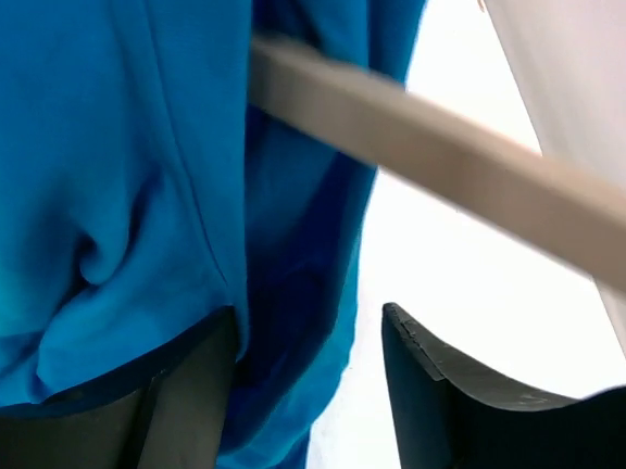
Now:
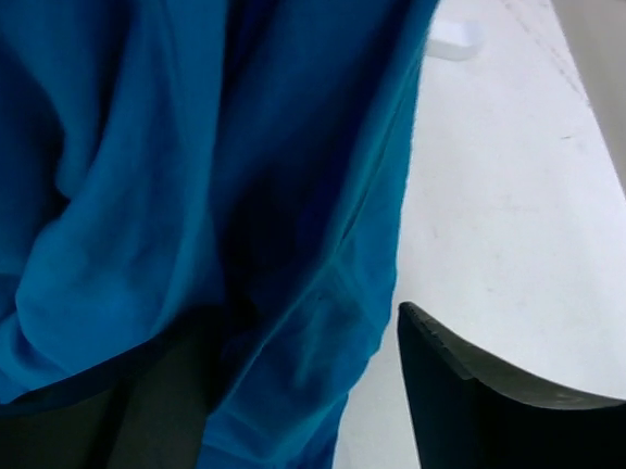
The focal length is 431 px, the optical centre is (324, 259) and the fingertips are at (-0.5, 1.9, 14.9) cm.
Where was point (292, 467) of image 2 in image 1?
[270, 468]
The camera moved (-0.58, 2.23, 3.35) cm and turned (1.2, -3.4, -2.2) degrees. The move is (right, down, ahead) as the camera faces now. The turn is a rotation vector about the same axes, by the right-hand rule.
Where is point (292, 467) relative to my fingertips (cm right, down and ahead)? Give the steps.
Match in image 1: (270, 468)
Lens distortion: small
With the camera's turn undone = (270, 468) rotated by (-1.2, 3.4, 2.2) degrees = (287, 476)
Shift in y = 476 − 467 = 9 px, too small to triangulate
Estimated depth ≈ 22.8 cm
Right of the camera = (x − centre x) × depth / focal length = (292 − 324) × 22.8 / 431 = -1.7 cm
Down from the camera = (y − centre y) × depth / focal length = (467 − 259) × 22.8 / 431 = 11.0 cm
From the fingertips = (right, down, depth) − fingertips = (-1.7, 11.0, 22.8) − (-0.5, 1.9, 14.9) = (-1.2, 9.1, 7.9) cm
Would closing now pinch that exact spot? no
